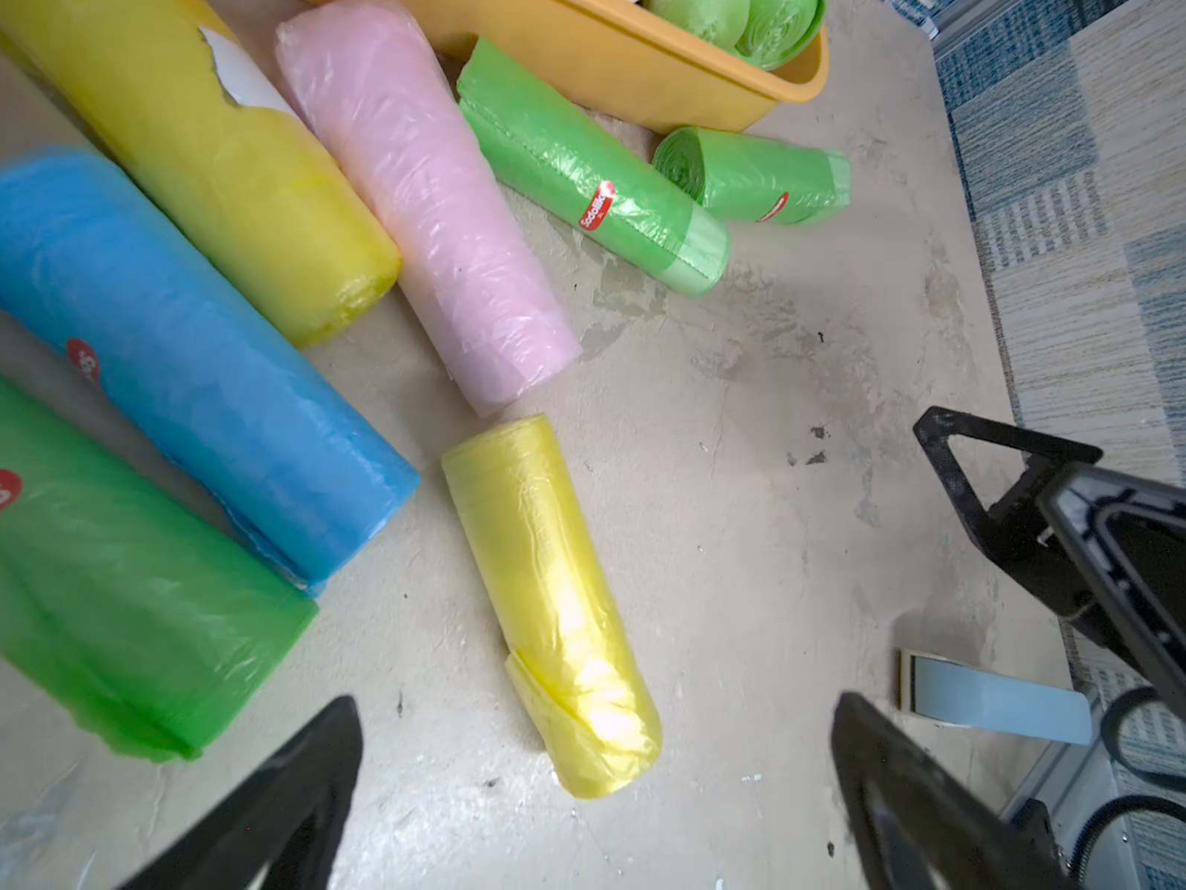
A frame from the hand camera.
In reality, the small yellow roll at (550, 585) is 4 cm wide.
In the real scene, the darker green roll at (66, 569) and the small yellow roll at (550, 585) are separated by 12 cm, point to point.
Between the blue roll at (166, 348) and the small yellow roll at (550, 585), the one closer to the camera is the blue roll.
